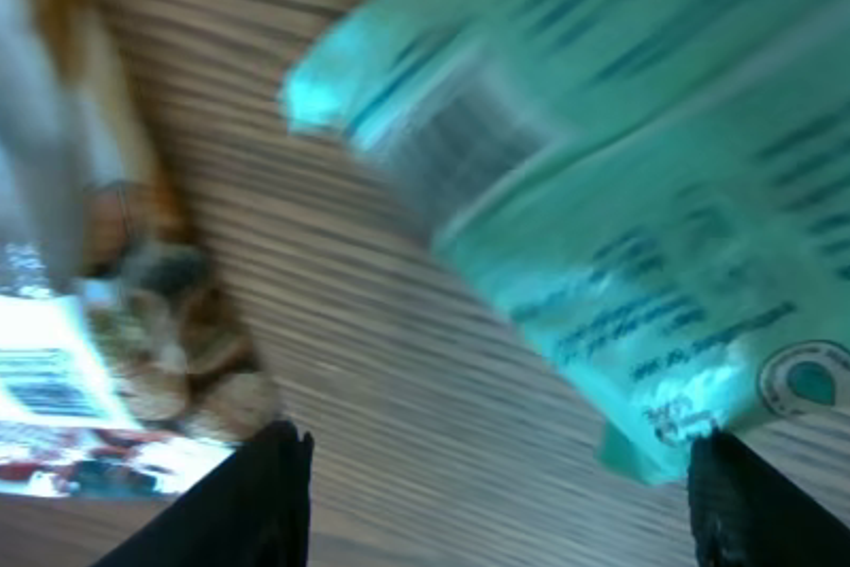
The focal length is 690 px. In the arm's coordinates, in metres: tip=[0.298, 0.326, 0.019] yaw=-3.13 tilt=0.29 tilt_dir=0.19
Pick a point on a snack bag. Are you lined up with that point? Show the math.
Snack bag: at (54, 379)
Where the gripper would land: (560, 351)
Offset right in the picture: about -0.081 m
Offset up in the picture: about -0.005 m
Picture right, in the arm's axes = (cos(yaw), sin(yaw)) = (cos(-3.13), sin(-3.13)) = (-1.000, -0.012)
Picture up, in the arm's axes = (-sin(yaw), cos(yaw)) = (0.012, -1.000)
Move = offset right * picture right + offset up * picture up = -0.081 * (-1.000, -0.012) + (-0.005) * (0.012, -1.000) = (0.081, 0.006) m
New position = tip + move = (0.298, 0.326) + (0.081, 0.006) = (0.379, 0.332) m
Length of the move = sqrt(0.081^2 + 0.006^2) = 0.081 m
Lined up (within 0.02 m)? 0.081 >= 0.02, so no
